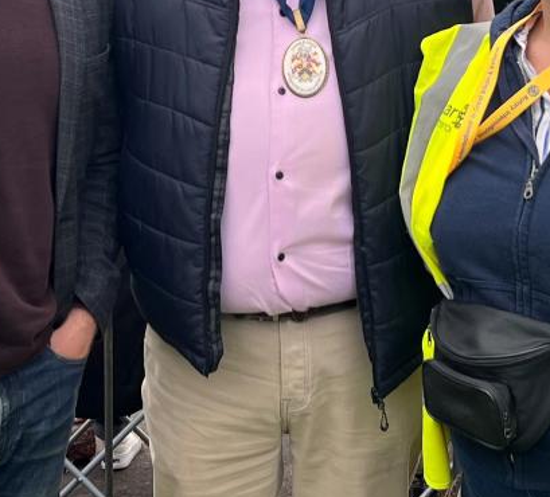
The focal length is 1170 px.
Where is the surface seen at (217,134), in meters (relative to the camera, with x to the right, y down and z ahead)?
(-0.11, -0.22, 2.26)

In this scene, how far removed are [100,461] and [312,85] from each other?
257 centimetres

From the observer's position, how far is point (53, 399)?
2201mm

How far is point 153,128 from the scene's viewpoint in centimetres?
233

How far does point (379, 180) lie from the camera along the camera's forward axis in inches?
90.6

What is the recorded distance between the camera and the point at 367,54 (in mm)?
2296

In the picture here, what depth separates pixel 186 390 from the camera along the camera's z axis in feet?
8.21

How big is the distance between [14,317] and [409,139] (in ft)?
2.65

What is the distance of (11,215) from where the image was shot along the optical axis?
2038 mm

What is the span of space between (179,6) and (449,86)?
22.5 inches

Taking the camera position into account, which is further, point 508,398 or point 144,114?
point 144,114

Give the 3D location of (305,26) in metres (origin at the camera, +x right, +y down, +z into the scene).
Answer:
(0.06, -0.44, 2.31)

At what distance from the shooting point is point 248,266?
92.5 inches

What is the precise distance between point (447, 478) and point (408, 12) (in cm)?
94

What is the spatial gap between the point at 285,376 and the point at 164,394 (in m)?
0.29

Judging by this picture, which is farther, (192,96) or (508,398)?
(192,96)

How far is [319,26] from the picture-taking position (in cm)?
232

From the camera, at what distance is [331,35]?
230 centimetres

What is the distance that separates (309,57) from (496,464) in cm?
86

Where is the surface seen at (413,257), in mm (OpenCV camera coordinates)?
(280, 17, 2361)
